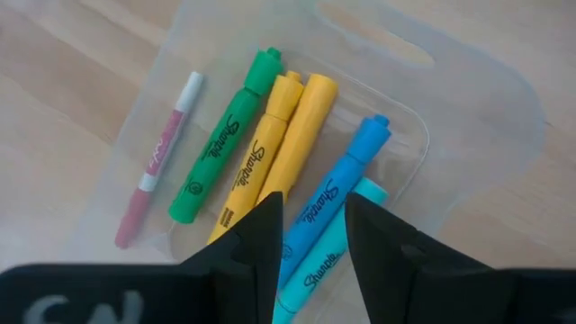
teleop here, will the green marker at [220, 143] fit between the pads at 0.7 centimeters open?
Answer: no
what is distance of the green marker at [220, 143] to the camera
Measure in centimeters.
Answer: 18.5 centimeters
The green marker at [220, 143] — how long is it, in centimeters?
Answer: 13.0 centimeters
